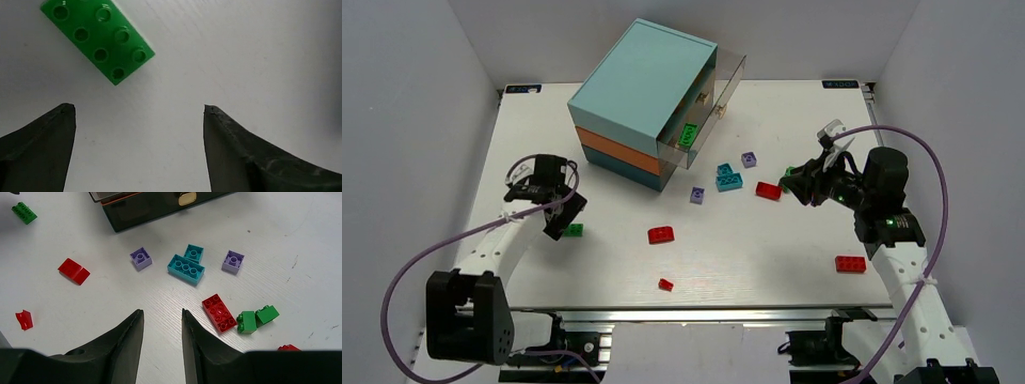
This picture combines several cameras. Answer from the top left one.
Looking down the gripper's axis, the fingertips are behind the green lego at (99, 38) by 52 mm.
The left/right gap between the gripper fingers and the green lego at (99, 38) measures 23 mm left.
